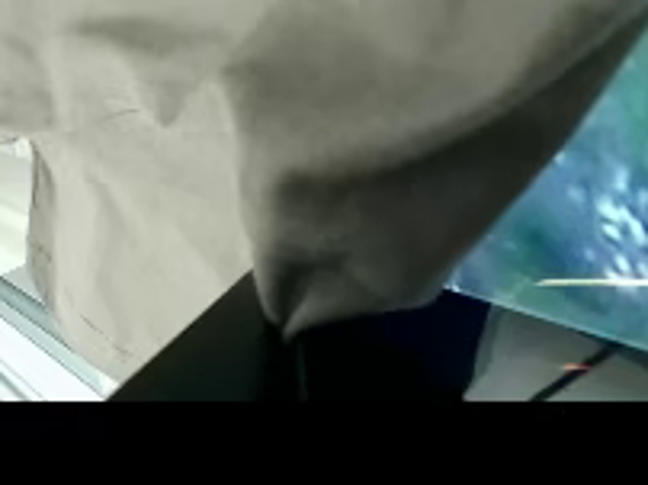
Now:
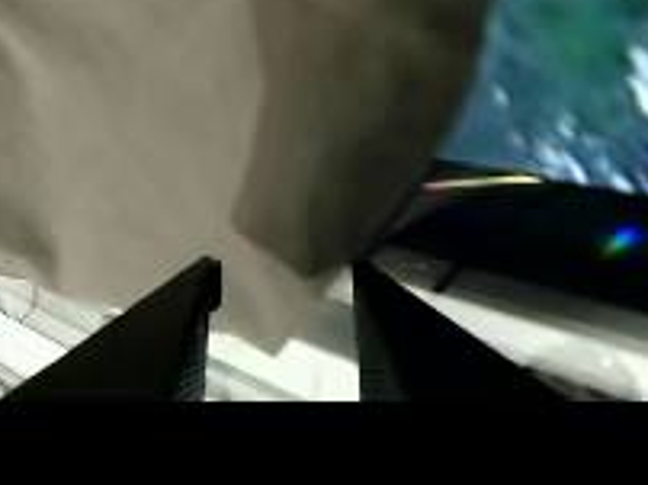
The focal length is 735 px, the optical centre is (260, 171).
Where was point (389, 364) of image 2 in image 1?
on the gripper
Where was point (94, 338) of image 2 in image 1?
on the gripper
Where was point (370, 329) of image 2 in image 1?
on the gripper
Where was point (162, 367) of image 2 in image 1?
on the gripper
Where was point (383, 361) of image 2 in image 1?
on the gripper
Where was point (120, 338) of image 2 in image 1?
on the gripper
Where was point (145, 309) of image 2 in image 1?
on the gripper
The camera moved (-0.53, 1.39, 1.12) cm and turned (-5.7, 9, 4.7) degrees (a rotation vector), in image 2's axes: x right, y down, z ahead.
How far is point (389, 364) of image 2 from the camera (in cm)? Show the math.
Match in image 1: it moves with the camera, so can't triangulate
Depth by eye: about 12.7 cm
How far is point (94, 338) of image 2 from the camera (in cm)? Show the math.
Match in image 1: it moves with the camera, so can't triangulate
Depth by eye: about 11.8 cm
